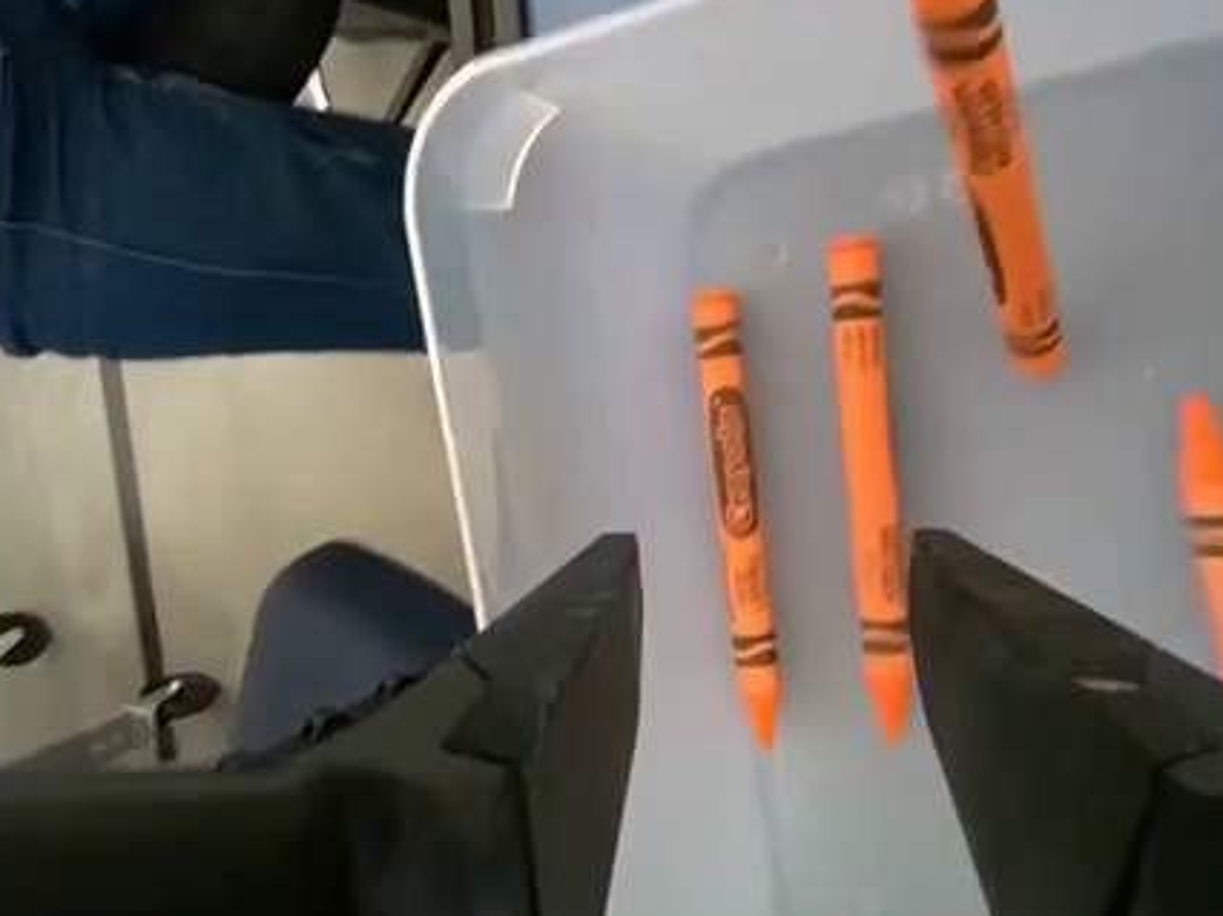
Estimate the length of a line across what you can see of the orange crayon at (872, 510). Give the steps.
Actual size ≈ 9.3 cm
Opposite edges: (850, 239), (891, 739)
Size in pixels = √((891 − 850)² + (739 − 239)²) = 502 px
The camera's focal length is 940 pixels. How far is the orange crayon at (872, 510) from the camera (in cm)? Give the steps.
Depth = focal length × actual size / size in pixels = 940 × 9.3 / 502 = 17.4 cm
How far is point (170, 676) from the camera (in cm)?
171.3
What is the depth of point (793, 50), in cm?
12.6
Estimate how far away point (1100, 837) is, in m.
0.064
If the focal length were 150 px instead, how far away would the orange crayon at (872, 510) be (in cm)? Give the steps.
Depth = focal length × actual size / size in pixels = 150 × 9.3 / 502 = 2.8 cm
